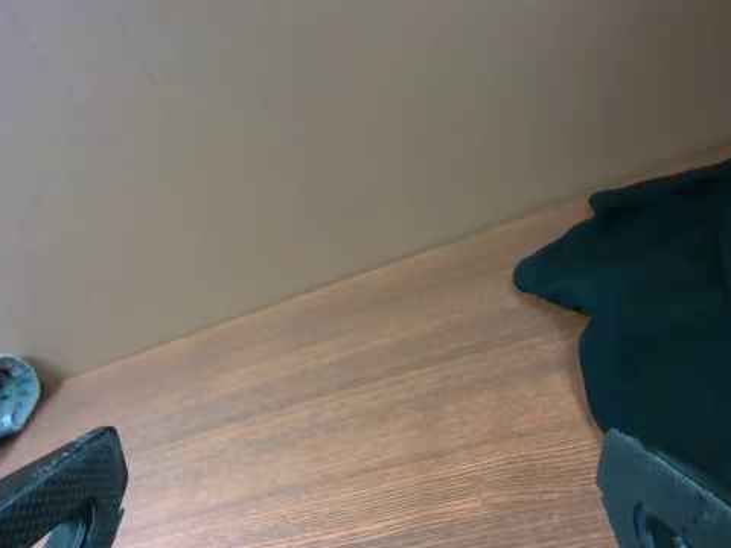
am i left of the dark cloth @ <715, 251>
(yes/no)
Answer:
yes
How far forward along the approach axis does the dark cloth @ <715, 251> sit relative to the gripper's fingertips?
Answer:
11.2 inches
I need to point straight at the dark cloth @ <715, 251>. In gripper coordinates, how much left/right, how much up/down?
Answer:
10.4 inches to the right, then 2.9 inches down
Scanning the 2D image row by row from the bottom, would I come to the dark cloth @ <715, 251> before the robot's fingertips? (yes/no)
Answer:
no
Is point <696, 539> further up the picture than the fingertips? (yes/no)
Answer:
no
